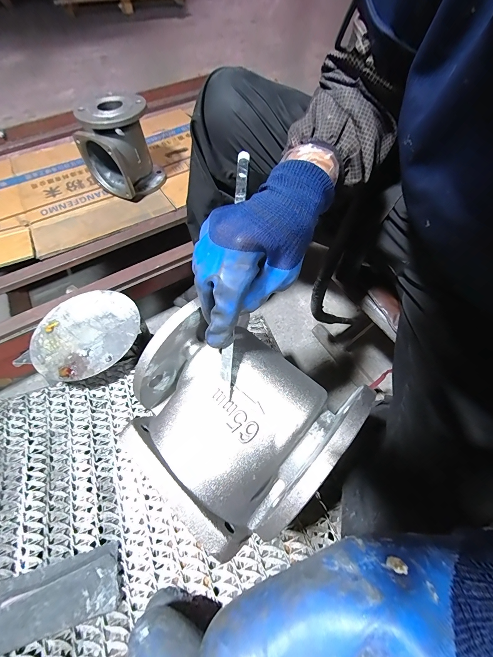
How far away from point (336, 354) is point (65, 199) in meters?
0.90

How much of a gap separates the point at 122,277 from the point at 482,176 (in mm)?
669

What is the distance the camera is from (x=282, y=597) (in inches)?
3.44

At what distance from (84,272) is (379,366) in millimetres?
872

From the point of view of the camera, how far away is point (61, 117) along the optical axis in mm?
1084

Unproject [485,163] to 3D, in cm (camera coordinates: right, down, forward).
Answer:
(16.7, -11.6, 18.9)

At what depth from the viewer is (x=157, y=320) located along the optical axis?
731mm

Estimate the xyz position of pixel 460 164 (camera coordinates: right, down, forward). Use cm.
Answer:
(15.6, -12.0, 19.7)

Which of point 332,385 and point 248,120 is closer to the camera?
point 248,120

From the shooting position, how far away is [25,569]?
31.2 centimetres

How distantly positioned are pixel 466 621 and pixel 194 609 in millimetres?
104

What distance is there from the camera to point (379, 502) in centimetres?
21.6

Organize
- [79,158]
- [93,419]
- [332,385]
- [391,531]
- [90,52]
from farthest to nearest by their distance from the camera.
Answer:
[90,52] > [79,158] > [332,385] > [93,419] > [391,531]

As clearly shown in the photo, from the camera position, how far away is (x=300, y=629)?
81 mm

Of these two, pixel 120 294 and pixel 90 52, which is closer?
pixel 120 294

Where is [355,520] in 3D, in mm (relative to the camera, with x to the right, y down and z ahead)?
(89, 158, 221)

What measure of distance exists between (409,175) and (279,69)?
2.26 metres

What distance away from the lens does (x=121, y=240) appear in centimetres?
73.3

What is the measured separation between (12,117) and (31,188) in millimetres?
1039

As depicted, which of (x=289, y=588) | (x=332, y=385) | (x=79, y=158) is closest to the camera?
(x=289, y=588)

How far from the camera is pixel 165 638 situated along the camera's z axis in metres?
0.10

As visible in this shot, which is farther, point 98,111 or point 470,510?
point 98,111

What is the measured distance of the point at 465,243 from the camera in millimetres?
214
